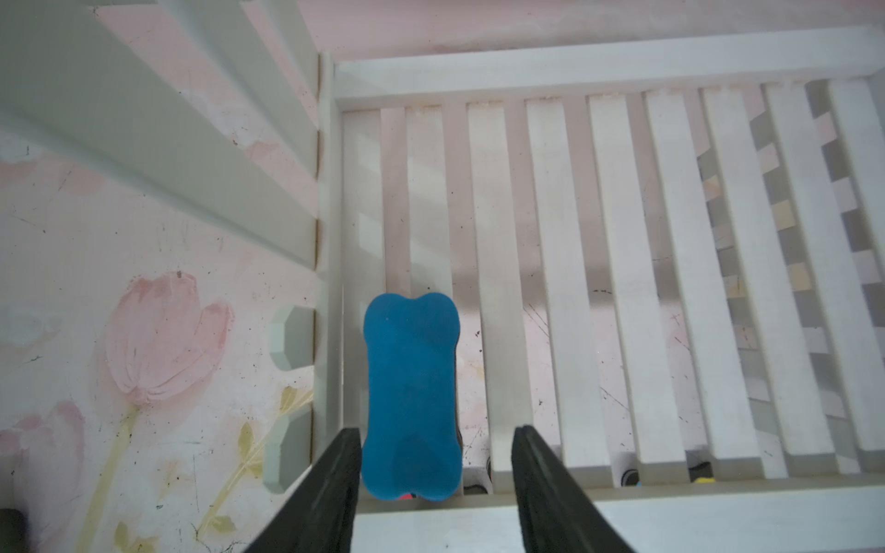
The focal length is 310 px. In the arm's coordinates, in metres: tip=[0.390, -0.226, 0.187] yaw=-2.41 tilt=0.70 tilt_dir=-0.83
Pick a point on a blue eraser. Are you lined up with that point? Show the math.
Blue eraser: at (410, 329)
Spot straight below the gripper: (437, 428)
Offset right in the image ≈ -0.010 m
Offset up in the image ≈ 0.034 m
Image right, in the arm's axes = (cos(yaw), sin(yaw)) = (cos(-2.41), sin(-2.41)) = (-0.744, -0.668)
Image up, in the arm's axes = (-sin(yaw), cos(yaw)) = (0.668, -0.744)
Move = offset right * image right + offset up * image up = -0.010 * (-0.744, -0.668) + 0.034 * (0.668, -0.744) = (0.030, -0.019) m
Target = tip + move = (0.390, -0.226) + (0.030, -0.019) = (0.420, -0.245) m
Length of the move = sqrt(0.030^2 + (-0.019)^2) = 0.036 m
Lined up (within 0.02 m)? 0.036 >= 0.02, so no
